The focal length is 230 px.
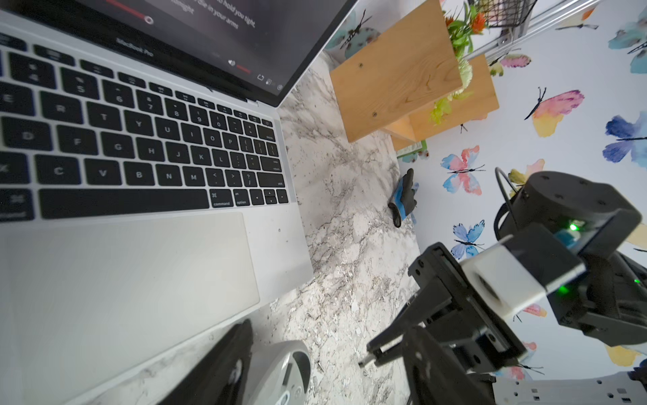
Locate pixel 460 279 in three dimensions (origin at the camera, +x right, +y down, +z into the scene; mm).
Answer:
(111, 57, 188)

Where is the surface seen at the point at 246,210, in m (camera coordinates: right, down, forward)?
(-0.081, 0.004, 0.231)

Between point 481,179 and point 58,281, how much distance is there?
2.843ft

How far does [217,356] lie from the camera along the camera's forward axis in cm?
7.2

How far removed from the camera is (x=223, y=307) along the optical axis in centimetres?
19.1

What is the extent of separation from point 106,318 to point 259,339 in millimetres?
123

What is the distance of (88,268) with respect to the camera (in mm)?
133

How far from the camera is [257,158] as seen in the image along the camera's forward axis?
0.258 meters

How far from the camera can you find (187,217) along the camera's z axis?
0.184m

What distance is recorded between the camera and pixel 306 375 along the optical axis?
0.185 metres

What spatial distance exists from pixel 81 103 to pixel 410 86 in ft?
1.395

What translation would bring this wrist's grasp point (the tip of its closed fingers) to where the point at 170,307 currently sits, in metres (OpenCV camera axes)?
(-0.111, 0.017, 0.066)

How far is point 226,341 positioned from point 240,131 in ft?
0.701

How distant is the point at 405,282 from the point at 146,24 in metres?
0.622

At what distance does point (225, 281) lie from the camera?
19.7 centimetres

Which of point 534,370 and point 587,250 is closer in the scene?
point 587,250

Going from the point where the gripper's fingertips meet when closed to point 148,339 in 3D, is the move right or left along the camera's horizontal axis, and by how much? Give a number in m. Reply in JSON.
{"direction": "left", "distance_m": 0.117}

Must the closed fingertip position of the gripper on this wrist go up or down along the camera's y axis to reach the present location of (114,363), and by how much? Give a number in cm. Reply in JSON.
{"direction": "down", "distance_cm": 3.6}

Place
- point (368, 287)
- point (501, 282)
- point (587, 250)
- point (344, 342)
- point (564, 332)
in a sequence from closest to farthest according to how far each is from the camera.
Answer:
point (501, 282) < point (587, 250) < point (344, 342) < point (368, 287) < point (564, 332)

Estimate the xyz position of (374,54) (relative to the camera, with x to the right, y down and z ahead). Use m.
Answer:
(0.090, -0.269, 0.430)

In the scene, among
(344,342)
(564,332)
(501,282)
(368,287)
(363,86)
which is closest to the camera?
(501,282)

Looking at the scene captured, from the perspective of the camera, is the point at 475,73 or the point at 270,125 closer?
the point at 270,125

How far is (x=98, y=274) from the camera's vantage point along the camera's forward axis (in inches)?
5.35

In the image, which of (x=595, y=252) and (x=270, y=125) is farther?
(x=270, y=125)

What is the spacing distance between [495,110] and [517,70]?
11.0 cm

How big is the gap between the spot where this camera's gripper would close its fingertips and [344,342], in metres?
0.265

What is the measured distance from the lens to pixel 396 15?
488mm
